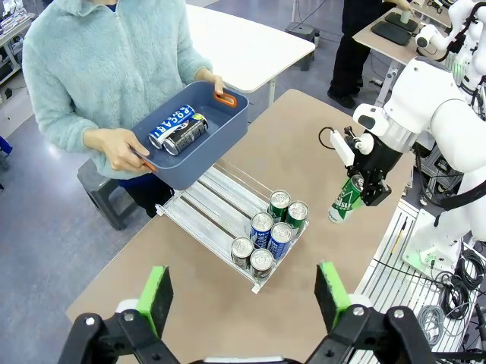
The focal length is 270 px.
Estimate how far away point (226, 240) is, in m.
0.75
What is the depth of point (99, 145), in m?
0.55
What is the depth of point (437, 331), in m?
0.68
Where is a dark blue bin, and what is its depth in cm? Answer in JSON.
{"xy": [179, 171], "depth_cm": 57.0}
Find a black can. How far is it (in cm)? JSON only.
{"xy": [184, 136], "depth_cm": 63.5}
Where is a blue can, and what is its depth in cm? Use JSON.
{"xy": [178, 121], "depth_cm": 65.9}
